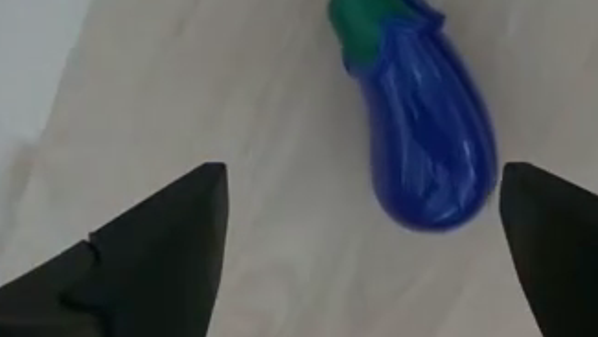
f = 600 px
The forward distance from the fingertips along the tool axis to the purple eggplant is 50mm.
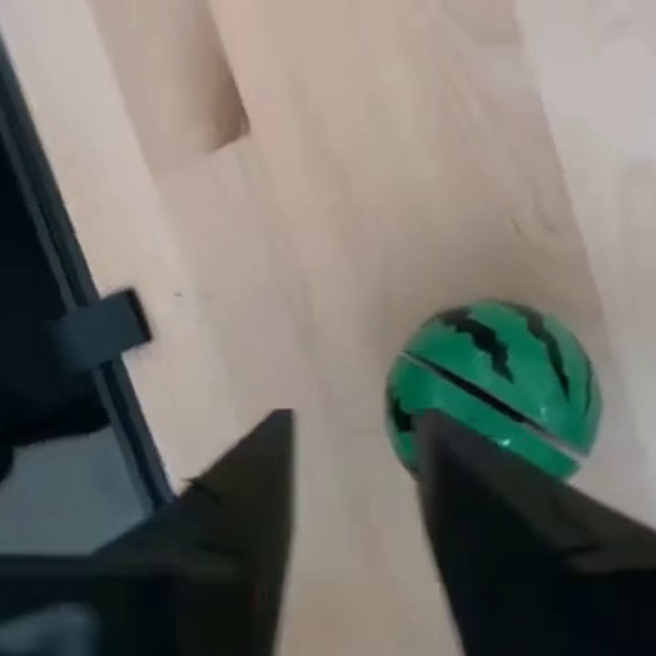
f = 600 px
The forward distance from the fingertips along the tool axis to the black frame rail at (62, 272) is 106mm.
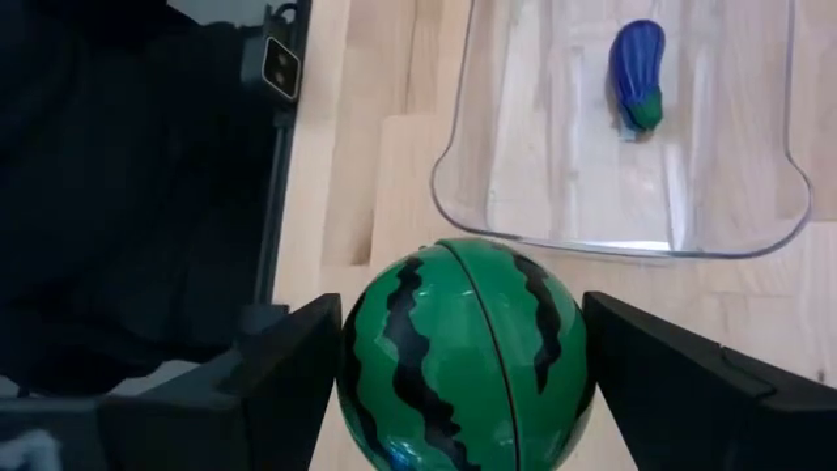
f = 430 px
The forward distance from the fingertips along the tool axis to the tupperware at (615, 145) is 177mm.
